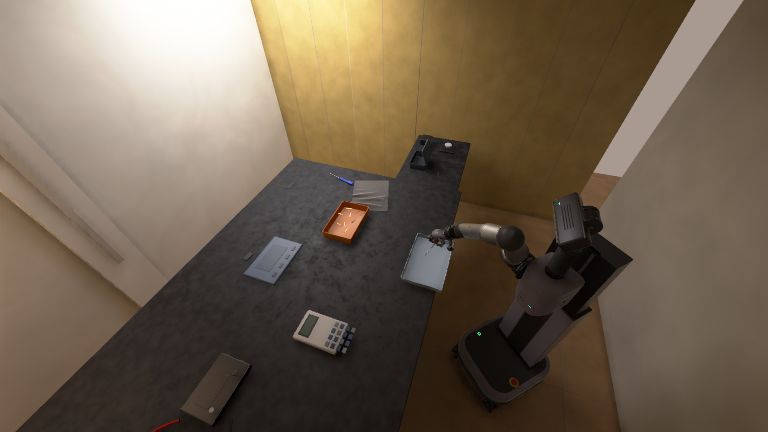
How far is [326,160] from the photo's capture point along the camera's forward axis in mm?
3261

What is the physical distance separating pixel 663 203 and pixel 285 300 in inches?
86.65

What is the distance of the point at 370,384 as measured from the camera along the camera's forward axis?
114.5 cm

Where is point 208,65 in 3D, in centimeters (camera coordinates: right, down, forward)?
(-127.9, -109.7, 213.5)

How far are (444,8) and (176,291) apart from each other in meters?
2.331

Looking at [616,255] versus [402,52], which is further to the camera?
[402,52]

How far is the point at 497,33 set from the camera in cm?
195.7

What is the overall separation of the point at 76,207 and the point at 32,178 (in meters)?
0.232

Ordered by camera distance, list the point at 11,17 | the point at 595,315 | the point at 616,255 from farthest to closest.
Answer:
the point at 595,315, the point at 11,17, the point at 616,255

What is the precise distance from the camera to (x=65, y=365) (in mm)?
1717

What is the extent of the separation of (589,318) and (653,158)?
1165 mm

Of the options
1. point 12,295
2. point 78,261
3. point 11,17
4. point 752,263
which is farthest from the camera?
point 78,261

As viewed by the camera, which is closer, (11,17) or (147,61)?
(11,17)

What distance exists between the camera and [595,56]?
186.3cm

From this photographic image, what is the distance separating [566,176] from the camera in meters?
2.450

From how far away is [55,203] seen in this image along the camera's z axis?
4.816 ft

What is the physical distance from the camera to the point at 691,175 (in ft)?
5.126

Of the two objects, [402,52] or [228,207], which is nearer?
[402,52]

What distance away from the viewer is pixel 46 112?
140.5 centimetres

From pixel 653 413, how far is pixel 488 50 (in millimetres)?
2282

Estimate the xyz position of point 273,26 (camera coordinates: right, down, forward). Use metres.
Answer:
(-0.922, -1.582, 2.446)

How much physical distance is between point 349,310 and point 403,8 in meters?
2.028

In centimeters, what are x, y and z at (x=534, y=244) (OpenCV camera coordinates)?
(132.8, 25.2, 258.6)
